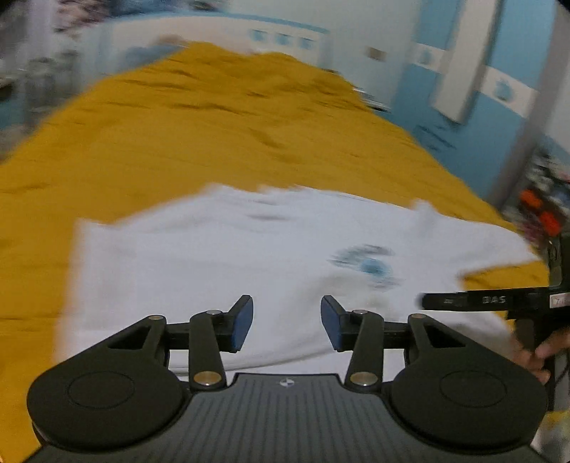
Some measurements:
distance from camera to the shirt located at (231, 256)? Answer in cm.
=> 32.4
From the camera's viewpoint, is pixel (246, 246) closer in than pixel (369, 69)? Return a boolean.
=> true
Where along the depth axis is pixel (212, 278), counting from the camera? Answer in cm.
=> 28.8
